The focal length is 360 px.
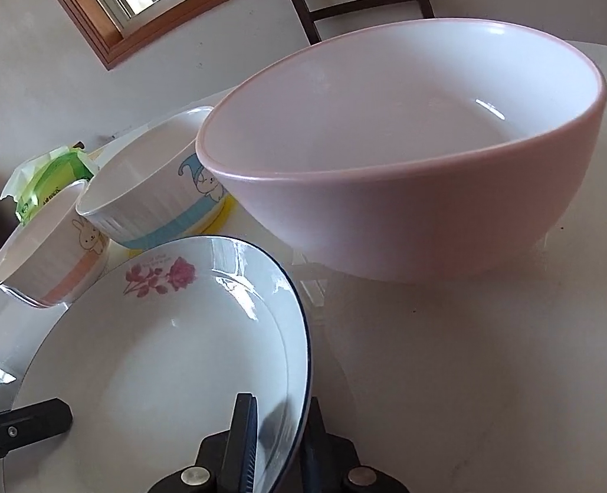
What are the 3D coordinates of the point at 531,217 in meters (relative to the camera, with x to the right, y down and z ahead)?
(0.059, -0.010, 0.081)

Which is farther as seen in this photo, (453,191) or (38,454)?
(38,454)

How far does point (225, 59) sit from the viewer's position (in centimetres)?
99.3

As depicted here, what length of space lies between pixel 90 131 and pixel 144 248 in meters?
1.389

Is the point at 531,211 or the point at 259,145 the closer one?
the point at 531,211

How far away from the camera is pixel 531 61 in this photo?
0.369 ft

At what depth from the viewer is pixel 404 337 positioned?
131 millimetres

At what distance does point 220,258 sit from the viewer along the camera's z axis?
172 millimetres

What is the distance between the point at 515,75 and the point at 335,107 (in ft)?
0.295

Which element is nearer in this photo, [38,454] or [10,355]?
[38,454]

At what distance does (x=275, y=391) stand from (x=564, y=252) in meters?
0.137

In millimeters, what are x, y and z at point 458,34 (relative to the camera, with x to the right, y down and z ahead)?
(75, -105, 142)

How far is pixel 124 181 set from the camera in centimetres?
25.3

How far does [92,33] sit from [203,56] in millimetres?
430

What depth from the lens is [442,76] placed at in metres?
0.157

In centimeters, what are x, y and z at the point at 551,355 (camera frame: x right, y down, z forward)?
(9.0, 3.4, 10.4)

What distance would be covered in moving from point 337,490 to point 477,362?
74 mm

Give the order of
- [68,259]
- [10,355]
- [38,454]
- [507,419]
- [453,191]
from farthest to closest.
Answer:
[10,355] > [68,259] > [38,454] > [507,419] > [453,191]

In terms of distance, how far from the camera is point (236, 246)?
0.541 feet

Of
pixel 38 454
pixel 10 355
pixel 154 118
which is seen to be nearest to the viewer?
pixel 38 454

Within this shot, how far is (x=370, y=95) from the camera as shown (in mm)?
174

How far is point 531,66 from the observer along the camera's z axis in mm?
113

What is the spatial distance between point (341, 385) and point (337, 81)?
0.476 ft
